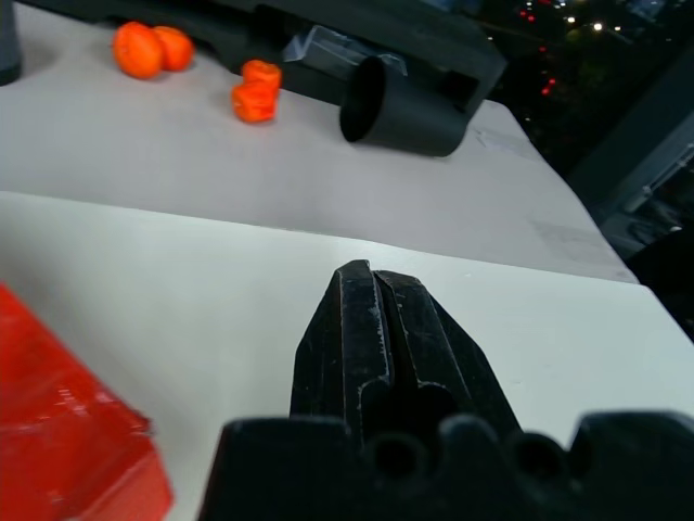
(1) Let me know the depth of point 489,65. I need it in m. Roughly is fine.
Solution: 0.38m
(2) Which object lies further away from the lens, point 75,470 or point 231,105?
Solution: point 231,105
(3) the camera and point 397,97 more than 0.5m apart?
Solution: no
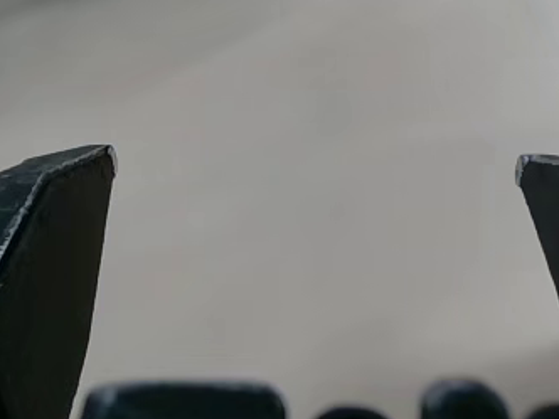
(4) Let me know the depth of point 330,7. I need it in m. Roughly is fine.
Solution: 0.25m
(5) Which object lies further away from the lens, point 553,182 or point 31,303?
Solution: point 553,182
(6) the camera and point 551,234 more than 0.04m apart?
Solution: yes
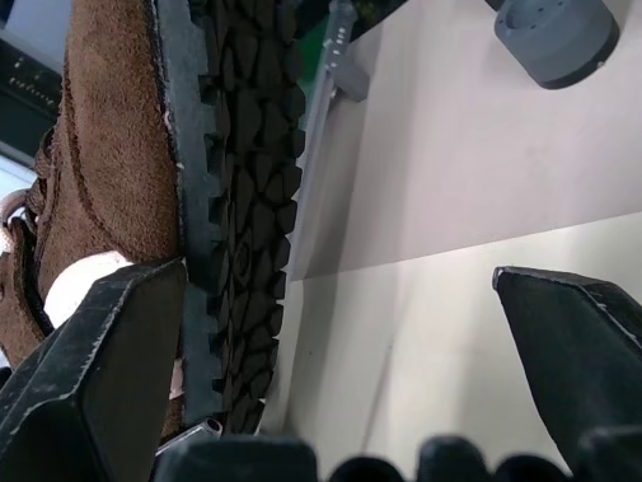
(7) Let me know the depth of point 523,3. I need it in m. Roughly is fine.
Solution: 0.37m
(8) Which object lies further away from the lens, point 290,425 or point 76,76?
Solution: point 290,425
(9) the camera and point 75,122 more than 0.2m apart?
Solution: no
